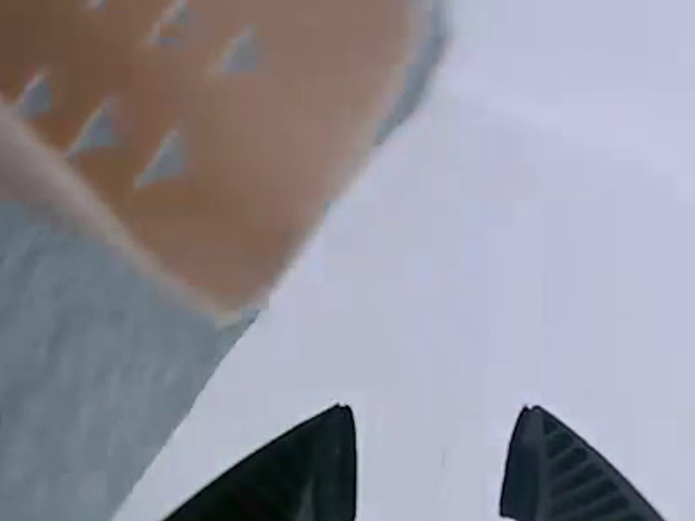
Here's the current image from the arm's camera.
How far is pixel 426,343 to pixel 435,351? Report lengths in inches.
It's about 0.3 inches.
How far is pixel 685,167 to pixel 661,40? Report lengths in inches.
It's about 3.5 inches.
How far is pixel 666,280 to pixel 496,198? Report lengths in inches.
It's about 5.0 inches.
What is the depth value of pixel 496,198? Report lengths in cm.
Estimated at 53.5 centimetres.
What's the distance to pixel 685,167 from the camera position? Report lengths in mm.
Looks like 522 millimetres.
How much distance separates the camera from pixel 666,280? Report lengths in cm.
About 50.0 centimetres from the camera.
